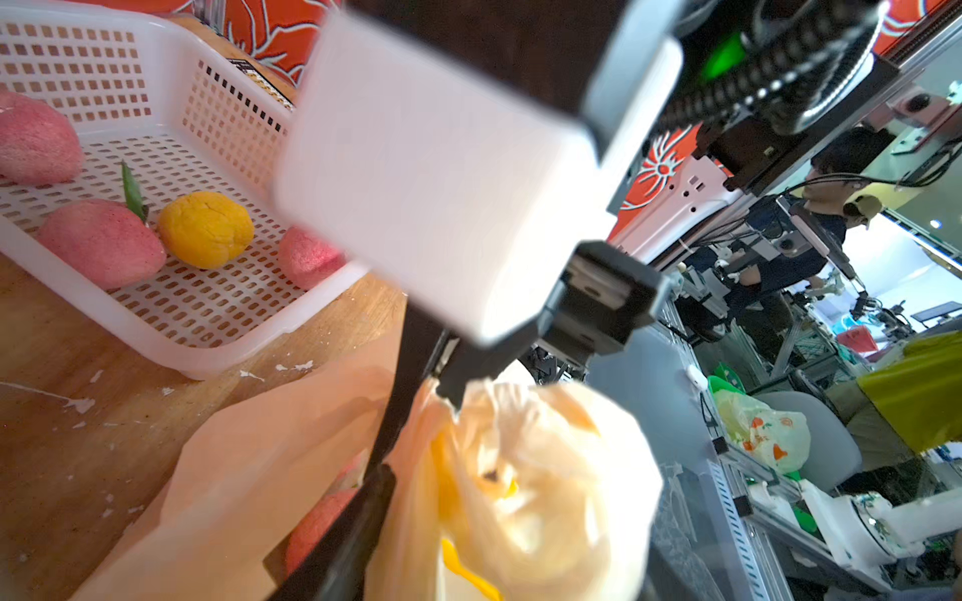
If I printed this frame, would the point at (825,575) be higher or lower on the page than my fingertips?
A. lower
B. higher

A

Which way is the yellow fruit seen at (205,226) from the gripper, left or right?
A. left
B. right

A

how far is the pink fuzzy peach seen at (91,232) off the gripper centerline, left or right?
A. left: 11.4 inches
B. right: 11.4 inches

A

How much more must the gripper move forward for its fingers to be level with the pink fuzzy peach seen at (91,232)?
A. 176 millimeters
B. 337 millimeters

A

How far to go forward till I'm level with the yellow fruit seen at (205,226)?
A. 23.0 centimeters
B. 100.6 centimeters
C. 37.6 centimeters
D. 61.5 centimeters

A

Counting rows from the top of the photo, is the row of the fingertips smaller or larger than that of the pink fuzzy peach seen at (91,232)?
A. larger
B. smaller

A

